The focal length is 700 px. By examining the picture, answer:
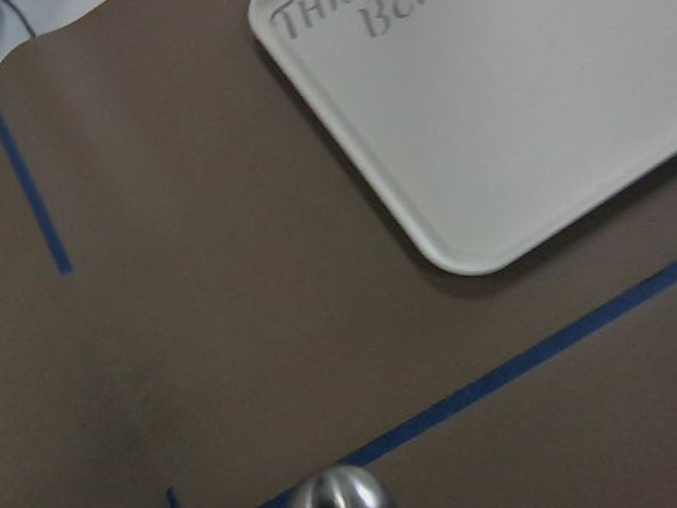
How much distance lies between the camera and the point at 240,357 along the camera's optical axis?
396mm

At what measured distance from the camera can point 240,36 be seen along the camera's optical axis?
455mm

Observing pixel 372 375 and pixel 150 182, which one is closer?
pixel 372 375

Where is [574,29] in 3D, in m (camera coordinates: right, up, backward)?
(0.135, 0.129, -0.413)

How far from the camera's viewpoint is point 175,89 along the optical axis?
454mm

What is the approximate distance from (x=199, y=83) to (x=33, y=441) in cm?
24.7

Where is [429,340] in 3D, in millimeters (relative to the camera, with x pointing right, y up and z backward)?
(49, -47, -378)

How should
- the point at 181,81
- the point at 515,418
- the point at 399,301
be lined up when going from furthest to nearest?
the point at 181,81, the point at 399,301, the point at 515,418

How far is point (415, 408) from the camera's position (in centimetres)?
36.9

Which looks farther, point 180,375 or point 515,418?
point 180,375

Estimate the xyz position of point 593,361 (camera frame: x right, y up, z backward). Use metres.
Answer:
(0.129, -0.055, -0.360)

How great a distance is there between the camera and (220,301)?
40.7 cm

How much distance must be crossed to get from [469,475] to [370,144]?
193mm

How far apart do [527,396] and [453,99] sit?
0.174 m

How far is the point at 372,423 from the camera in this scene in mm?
372

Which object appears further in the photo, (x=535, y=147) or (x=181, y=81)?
(x=181, y=81)

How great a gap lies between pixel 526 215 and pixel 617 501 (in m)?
0.151

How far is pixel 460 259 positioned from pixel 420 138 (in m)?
0.077

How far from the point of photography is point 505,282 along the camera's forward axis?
37.9 cm

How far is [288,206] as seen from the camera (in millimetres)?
416

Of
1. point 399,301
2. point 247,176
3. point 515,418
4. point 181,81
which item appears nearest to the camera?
point 515,418

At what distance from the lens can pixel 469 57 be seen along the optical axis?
0.420 m

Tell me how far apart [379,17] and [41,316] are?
0.931 ft
